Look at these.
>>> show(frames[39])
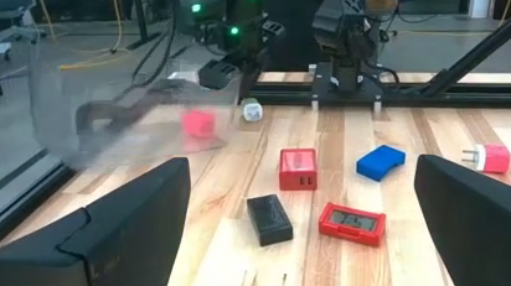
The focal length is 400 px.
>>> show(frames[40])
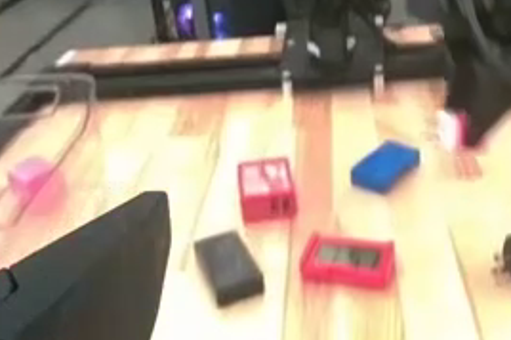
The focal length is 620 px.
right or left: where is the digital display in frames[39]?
Right.
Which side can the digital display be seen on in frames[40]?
Right.
